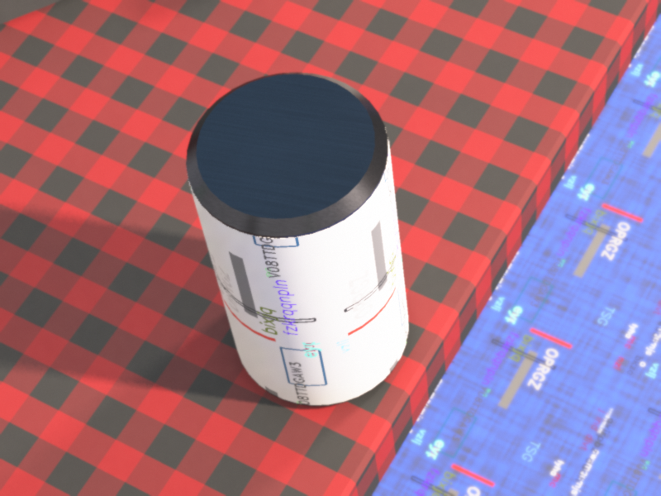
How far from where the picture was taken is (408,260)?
0.643m

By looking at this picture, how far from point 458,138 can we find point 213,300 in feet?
0.401

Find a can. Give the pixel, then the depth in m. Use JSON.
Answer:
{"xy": [302, 234], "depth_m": 0.512}

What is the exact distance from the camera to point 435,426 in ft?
4.844

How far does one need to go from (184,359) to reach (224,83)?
13.5 cm

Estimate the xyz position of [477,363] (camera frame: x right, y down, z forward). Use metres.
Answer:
(0.135, 0.106, 1.507)

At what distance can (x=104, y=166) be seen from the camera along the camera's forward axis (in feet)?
2.240

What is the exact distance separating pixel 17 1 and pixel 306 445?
0.255m

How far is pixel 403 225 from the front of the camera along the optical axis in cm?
65.3

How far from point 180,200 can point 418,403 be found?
0.427ft

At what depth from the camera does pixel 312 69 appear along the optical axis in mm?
701

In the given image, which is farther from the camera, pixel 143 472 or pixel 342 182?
pixel 143 472

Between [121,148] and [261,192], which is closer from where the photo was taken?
[261,192]

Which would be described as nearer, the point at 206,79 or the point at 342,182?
the point at 342,182

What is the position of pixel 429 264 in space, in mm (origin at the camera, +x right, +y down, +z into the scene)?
(39, 7, 641)

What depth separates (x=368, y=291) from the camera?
0.556 meters

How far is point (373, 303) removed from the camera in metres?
0.565

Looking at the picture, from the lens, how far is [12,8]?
2.389 feet
